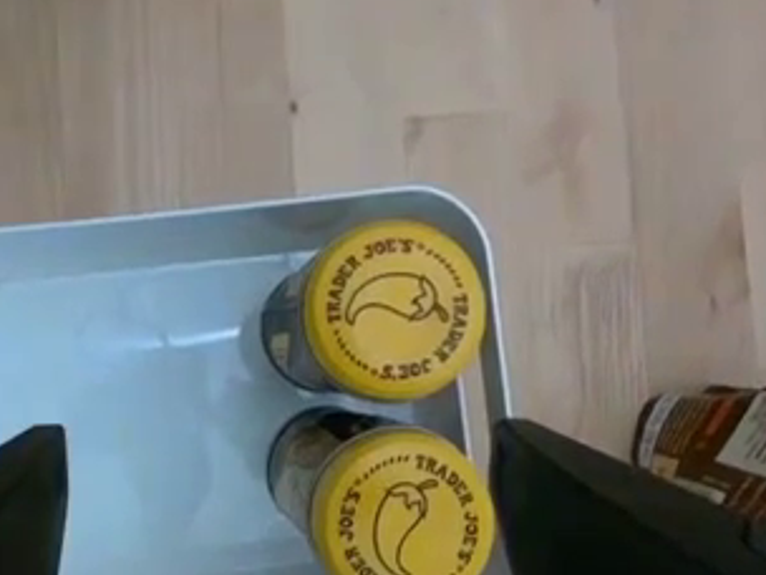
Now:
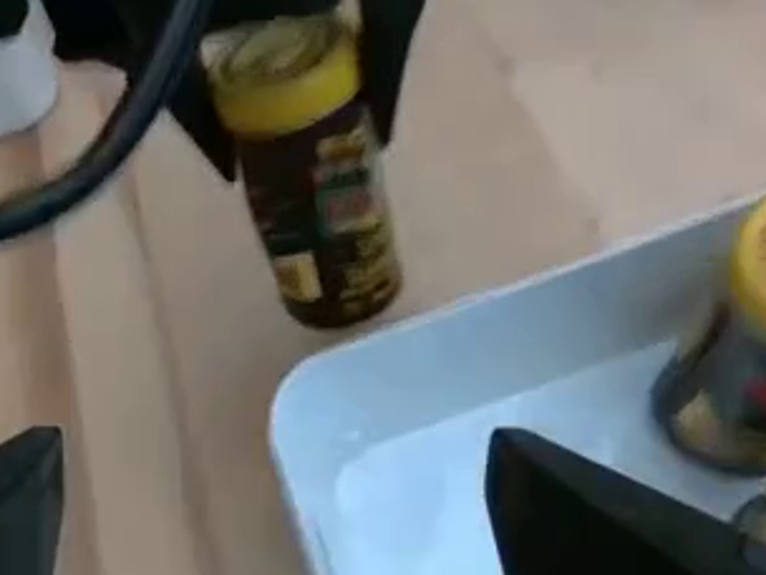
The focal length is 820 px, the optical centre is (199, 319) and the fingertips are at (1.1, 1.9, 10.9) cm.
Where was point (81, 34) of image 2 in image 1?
out of view
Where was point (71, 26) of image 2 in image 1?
out of view
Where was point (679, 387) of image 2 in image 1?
[275, 315]
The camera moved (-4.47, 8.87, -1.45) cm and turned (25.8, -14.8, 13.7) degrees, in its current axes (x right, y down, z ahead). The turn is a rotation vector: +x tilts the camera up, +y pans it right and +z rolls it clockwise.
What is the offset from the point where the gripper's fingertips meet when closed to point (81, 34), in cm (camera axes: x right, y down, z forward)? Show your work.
In image 1: out of view, so can't triangulate
Depth ≈ 22.1 cm
Right of the camera = (x - centre x) · depth / focal length = (81 - 199) · 22.1 / 820 = -3.2 cm
Down from the camera = (y - centre y) · depth / focal length = (34 - 319) · 22.1 / 820 = -7.7 cm
Offset = (right, down, depth) - fingertips = (-3.2, -7.7, 22.1) - (1.1, 1.9, 10.9) = (-4.3, -9.6, 11.2) cm
Between the fingers? no
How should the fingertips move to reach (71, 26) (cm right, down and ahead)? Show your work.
In image 1: out of view, so can't triangulate
Depth ≈ 22.0 cm
Right of the camera = (x - centre x) · depth / focal length = (71 - 199) · 22.0 / 820 = -3.4 cm
Down from the camera = (y - centre y) · depth / focal length = (26 - 319) · 22.0 / 820 = -7.9 cm
Offset = (right, down, depth) - fingertips = (-3.4, -7.9, 22.0) - (1.1, 1.9, 10.9) = (-4.5, -9.8, 11.1) cm
Between the fingers? no
